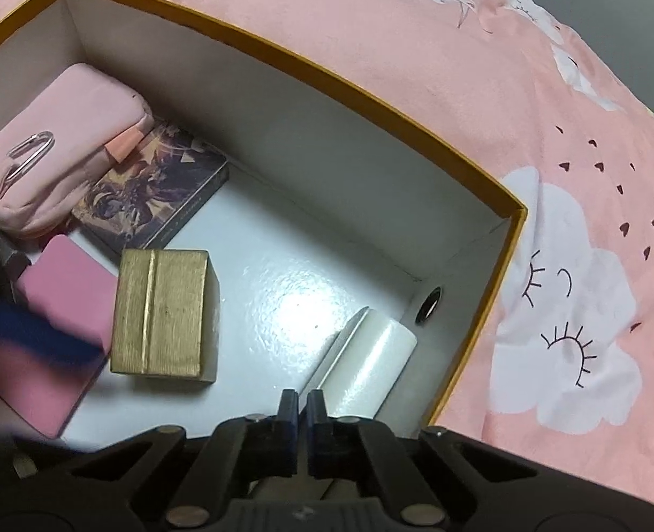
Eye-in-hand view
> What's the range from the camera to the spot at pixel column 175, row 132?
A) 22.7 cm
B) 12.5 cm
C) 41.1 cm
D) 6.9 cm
A
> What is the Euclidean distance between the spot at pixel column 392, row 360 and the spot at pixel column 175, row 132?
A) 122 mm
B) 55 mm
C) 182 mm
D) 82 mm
C
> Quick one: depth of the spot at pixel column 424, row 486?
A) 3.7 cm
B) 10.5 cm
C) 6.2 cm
C
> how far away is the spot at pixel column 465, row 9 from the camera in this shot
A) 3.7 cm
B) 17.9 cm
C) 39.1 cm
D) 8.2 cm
C
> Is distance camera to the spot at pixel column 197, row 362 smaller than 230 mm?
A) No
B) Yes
B
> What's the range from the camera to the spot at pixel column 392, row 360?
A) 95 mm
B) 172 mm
B
